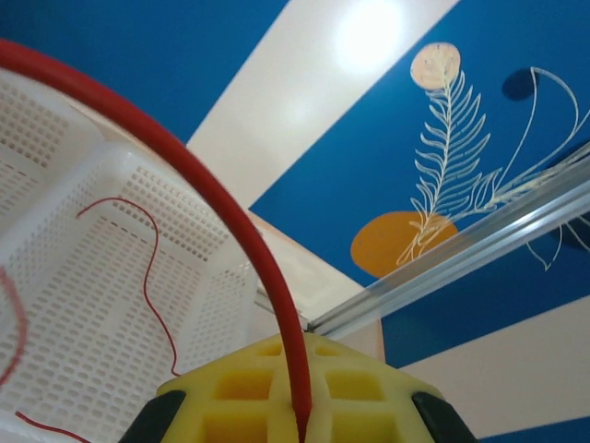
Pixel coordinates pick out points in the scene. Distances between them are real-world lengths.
How far is it from the point at (277, 372) over to the point at (562, 413)? Tell me briefly. -> Just about 41.9 centimeters.
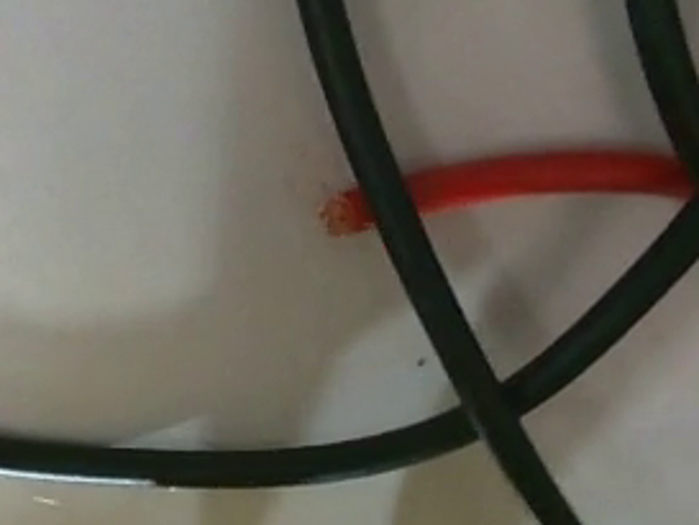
How far is it from the point at (679, 280) over to the point at (436, 316)? Tell me briefly. -> Just about 1.8 centimeters.
